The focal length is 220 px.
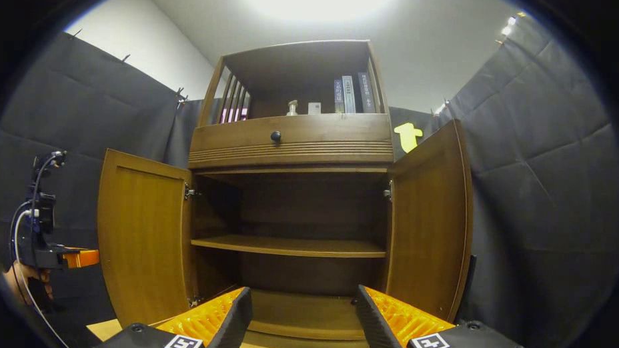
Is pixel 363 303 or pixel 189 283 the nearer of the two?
pixel 363 303

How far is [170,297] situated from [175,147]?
105.0 cm

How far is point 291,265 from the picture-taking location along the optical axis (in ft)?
2.754

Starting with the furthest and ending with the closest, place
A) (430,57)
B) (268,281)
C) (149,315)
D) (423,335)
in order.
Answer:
(430,57)
(268,281)
(149,315)
(423,335)

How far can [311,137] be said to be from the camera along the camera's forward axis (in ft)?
1.756

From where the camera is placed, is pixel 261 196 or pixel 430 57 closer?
pixel 261 196

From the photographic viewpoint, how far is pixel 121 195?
1.079 feet

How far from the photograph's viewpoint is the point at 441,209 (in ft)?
0.796

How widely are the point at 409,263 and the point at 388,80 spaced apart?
168.2 cm

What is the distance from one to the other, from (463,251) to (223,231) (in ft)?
2.449

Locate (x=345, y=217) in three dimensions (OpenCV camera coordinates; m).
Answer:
(0.149, 0.198, 0.841)

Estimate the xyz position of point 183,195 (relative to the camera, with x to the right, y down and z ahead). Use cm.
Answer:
(-35.1, 5.8, 51.9)

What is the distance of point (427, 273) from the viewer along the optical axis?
9.78 inches

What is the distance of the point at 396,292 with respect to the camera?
360 millimetres

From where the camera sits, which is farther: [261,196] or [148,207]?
[261,196]

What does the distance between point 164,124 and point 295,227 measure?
1075 millimetres

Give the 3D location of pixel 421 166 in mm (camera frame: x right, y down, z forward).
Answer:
(180, -19, 312)

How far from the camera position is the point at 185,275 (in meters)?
0.468

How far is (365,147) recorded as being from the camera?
0.510 meters

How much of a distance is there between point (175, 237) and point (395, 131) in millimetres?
1427

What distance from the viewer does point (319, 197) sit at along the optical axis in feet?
2.861

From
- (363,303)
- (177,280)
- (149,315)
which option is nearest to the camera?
(363,303)

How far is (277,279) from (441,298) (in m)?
0.798
